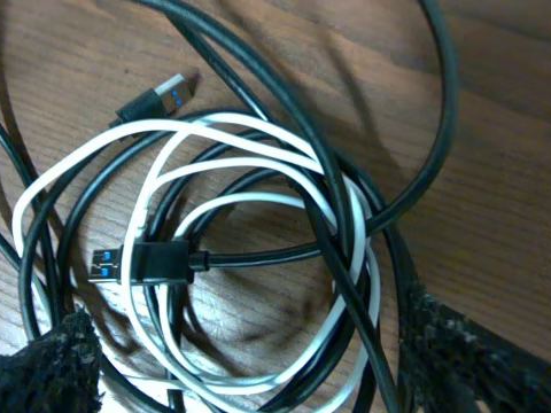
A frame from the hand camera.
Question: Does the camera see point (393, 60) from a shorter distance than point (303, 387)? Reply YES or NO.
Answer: NO

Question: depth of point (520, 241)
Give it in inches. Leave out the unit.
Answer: 6

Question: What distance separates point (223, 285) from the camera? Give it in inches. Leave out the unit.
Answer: 6

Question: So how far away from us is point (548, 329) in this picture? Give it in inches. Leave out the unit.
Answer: 6

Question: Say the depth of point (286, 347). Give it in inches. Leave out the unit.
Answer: 6

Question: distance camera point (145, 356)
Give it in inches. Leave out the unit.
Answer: 6

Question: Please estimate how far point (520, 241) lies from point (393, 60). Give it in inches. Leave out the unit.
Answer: 3

